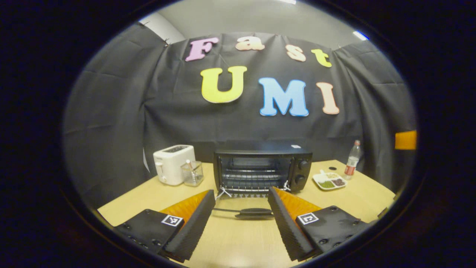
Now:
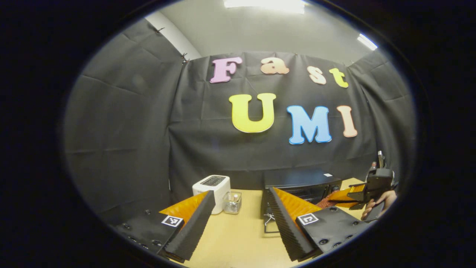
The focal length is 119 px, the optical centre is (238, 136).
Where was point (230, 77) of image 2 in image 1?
[204, 55]
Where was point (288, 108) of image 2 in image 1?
[260, 80]
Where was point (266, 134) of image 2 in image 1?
[236, 105]
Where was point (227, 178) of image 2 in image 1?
[190, 147]
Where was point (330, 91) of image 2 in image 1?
[310, 68]
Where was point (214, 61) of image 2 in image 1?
[192, 43]
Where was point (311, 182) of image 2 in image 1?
[271, 151]
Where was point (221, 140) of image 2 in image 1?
[190, 112]
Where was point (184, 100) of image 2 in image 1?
[160, 78]
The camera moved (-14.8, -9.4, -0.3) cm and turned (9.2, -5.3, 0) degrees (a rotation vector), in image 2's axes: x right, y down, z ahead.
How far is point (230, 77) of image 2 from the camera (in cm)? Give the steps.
Same point in image 1: (204, 55)
Lens distortion: too large to triangulate
Estimated depth ≈ 96.2 cm
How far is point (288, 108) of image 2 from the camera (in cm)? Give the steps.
Same point in image 1: (260, 80)
Lens distortion: too large to triangulate
Estimated depth ≈ 82.3 cm
